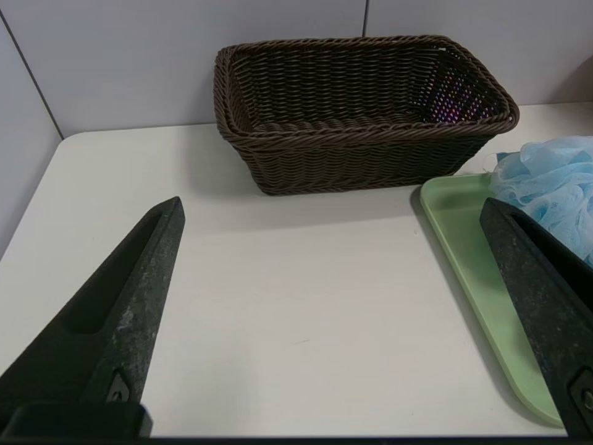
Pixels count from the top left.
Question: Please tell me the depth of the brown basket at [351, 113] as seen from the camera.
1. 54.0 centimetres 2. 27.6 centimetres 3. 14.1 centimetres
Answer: 1.

